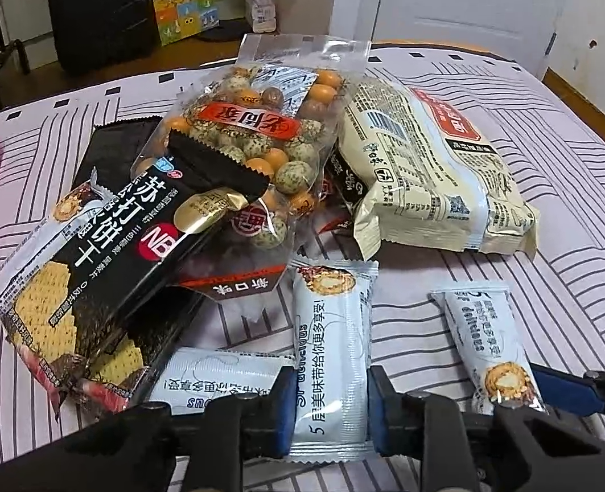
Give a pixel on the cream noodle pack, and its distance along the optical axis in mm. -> column 437, row 171, 238 mm
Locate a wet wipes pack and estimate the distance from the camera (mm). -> Not visible
